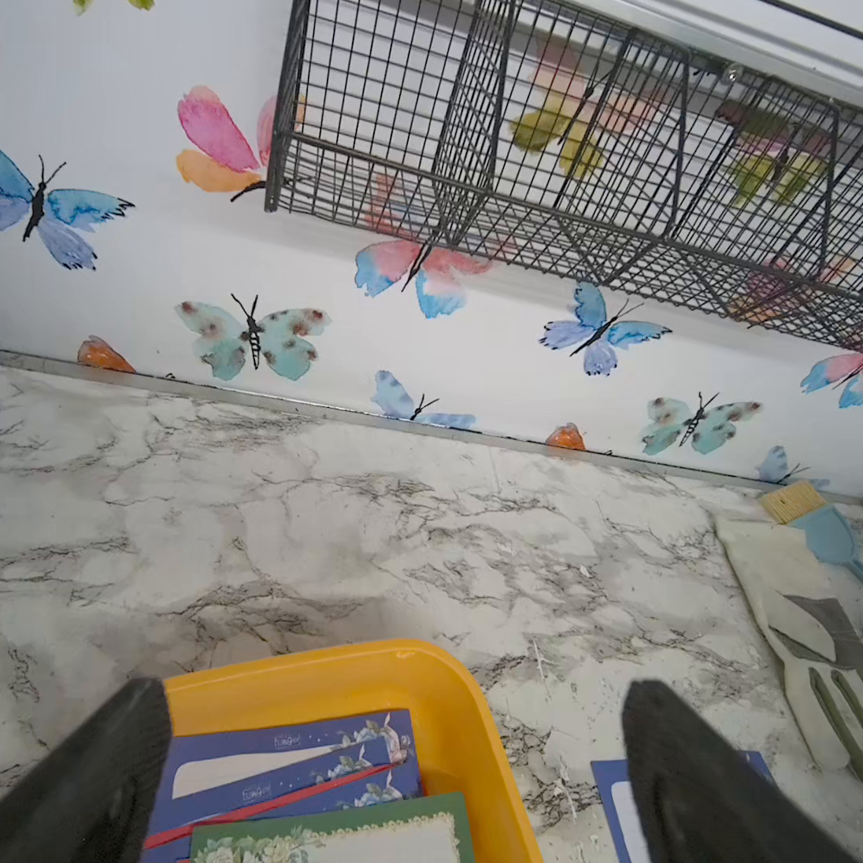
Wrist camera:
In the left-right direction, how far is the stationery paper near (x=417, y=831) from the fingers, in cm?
Probably 1.7cm to the right.
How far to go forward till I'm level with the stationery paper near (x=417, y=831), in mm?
121mm forward.
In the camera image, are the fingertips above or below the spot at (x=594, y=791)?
The fingertips appear above the spot at (x=594, y=791) in the camera image.
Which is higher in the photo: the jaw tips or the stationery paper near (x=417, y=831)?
In the photo, the jaw tips appear higher than the stationery paper near (x=417, y=831).
